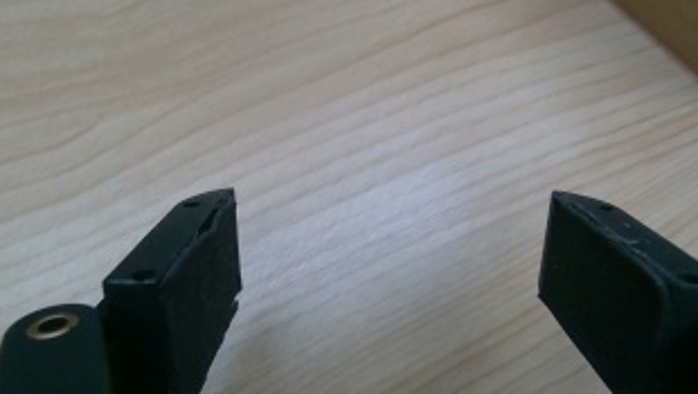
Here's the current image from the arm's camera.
In this image, which is closer: the spot at (264,145) or the spot at (669,28)?
Pretty sure it's the spot at (264,145).
Kindly provide the distance between the spot at (275,79) and the spot at (323,221).
About 0.055 meters apart.
In the actual world, the spot at (611,365) is how far from the spot at (663,7)?
Estimated: 0.154 meters.
Pick the nearer of the spot at (86,194) and the spot at (275,79).
The spot at (86,194) is closer.
Work out how much farther the spot at (323,221) lies from the camera than the spot at (611,365) does.
The spot at (323,221) is 0.062 meters farther back.
Tell me if the spot at (663,7) is beyond 0.078 meters from the camera. Return a boolean.
True
